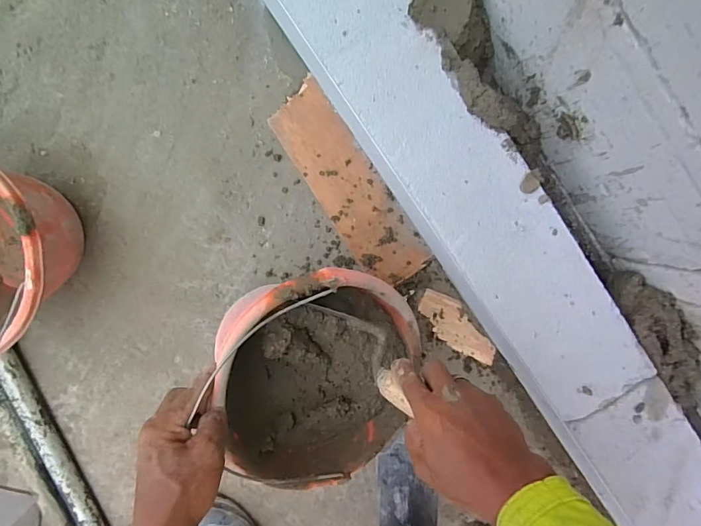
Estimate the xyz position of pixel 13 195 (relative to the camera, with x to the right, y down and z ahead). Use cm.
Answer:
(-35.1, -7.0, 45.0)

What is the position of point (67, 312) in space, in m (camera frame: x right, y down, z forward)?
(-0.413, 0.072, 0.631)

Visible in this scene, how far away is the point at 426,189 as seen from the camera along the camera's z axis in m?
0.391

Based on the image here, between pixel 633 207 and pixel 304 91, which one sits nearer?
pixel 633 207

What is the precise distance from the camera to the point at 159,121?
1.932 feet

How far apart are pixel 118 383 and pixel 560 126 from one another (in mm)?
673

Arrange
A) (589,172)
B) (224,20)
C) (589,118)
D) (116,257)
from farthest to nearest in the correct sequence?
(116,257), (224,20), (589,172), (589,118)

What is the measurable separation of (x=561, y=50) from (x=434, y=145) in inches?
4.65

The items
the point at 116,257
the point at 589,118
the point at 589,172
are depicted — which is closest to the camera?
the point at 589,118

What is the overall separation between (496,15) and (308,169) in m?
0.290

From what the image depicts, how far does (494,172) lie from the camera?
38.8 cm

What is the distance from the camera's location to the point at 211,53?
1.877 ft

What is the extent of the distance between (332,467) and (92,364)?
1.357 feet

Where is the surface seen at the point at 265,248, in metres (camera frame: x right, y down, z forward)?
(-0.121, -0.020, 0.613)

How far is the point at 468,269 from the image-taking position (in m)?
0.401

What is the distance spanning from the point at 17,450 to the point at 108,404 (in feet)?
0.470

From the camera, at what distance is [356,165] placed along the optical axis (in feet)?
1.914

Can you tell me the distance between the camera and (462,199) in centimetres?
39.2

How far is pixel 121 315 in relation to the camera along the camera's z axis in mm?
636

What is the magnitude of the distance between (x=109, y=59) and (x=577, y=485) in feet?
2.947

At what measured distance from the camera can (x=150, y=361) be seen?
2.120ft

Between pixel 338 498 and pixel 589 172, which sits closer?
pixel 589 172

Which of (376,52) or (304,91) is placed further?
(304,91)
